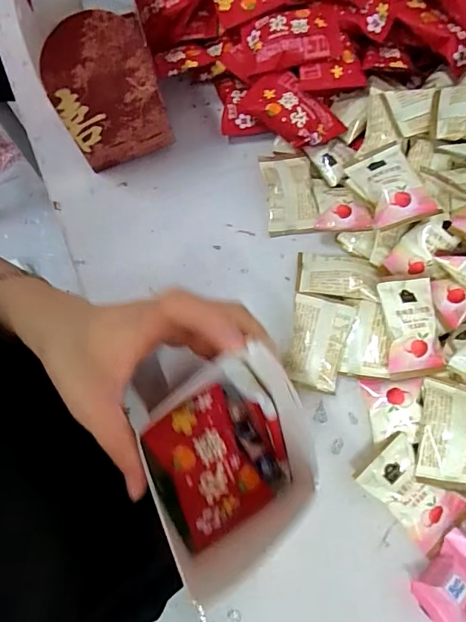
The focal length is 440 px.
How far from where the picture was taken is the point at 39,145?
0.382m

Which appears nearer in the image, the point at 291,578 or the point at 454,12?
the point at 291,578

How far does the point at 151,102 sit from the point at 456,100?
0.223 metres

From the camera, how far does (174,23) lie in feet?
1.300

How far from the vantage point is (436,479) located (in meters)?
0.279

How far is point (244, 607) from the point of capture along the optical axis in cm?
27.0

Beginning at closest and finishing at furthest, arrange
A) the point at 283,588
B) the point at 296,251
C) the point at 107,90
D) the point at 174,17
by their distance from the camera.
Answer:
the point at 283,588
the point at 107,90
the point at 296,251
the point at 174,17

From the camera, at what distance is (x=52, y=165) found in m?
0.381

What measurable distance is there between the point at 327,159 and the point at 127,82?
16.7 centimetres

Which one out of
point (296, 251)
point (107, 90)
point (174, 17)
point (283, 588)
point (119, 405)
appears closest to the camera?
point (119, 405)

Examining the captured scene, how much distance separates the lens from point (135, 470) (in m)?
0.238

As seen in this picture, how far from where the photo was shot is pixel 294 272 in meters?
0.348

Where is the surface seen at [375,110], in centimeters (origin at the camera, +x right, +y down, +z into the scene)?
(10.8, -15.2, 33.2)

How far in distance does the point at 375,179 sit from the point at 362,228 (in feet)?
0.123

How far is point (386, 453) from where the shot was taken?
0.946 ft

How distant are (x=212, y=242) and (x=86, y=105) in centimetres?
13.4

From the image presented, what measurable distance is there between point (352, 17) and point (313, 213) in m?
0.164

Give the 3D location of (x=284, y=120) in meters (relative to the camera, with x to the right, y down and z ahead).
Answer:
(0.042, -0.156, 0.360)

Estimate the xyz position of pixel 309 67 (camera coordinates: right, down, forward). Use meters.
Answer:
(0.063, -0.202, 0.364)

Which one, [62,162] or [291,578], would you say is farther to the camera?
[62,162]

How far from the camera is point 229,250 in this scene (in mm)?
354

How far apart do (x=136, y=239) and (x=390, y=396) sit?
22.8 centimetres

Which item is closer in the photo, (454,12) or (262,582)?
(262,582)
